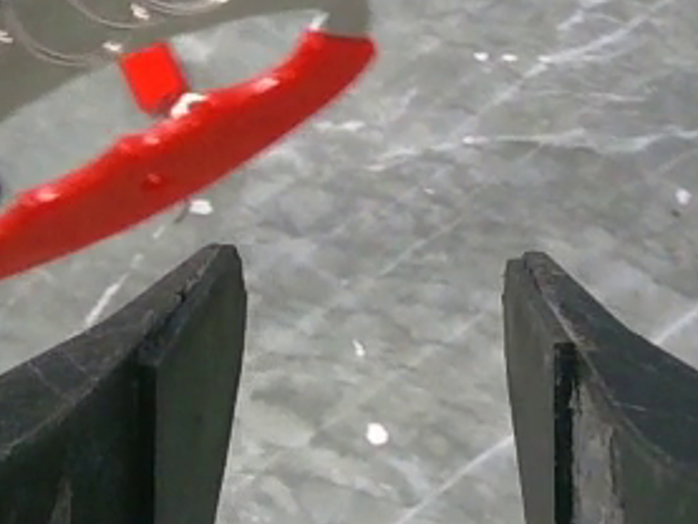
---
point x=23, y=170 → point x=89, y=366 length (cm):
33.5
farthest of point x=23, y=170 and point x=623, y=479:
point x=23, y=170
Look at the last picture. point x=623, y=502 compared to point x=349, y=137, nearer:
point x=623, y=502
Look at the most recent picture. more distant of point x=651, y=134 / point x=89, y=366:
point x=651, y=134
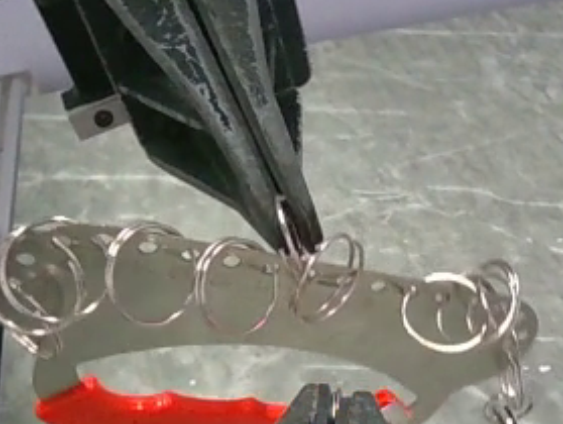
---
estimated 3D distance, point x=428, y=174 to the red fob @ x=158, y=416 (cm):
40.7
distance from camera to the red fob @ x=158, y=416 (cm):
22.0
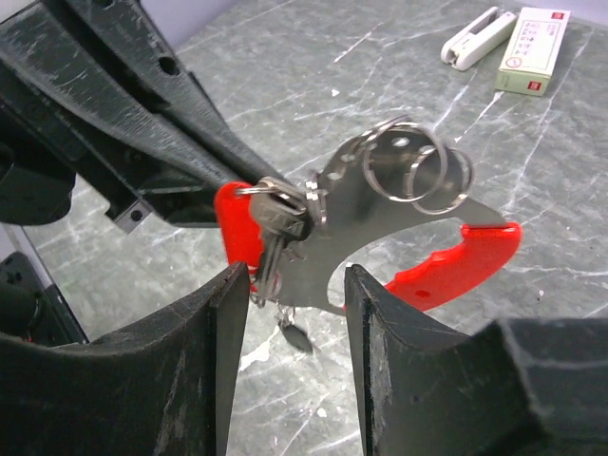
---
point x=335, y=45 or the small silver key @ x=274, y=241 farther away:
point x=335, y=45
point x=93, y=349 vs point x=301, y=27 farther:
point x=301, y=27
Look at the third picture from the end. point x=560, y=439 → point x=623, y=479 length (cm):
2.9
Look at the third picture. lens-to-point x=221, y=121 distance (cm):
15.2
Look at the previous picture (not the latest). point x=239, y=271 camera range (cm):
19.3
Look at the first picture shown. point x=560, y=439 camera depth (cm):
10.0
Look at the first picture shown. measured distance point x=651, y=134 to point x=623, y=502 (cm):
29.2
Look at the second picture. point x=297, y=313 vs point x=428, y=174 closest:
point x=297, y=313
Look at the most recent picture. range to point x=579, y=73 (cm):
44.7
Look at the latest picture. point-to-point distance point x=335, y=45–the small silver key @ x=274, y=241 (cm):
50.5
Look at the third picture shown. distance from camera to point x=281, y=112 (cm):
52.2
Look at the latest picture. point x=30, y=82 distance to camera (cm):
13.1
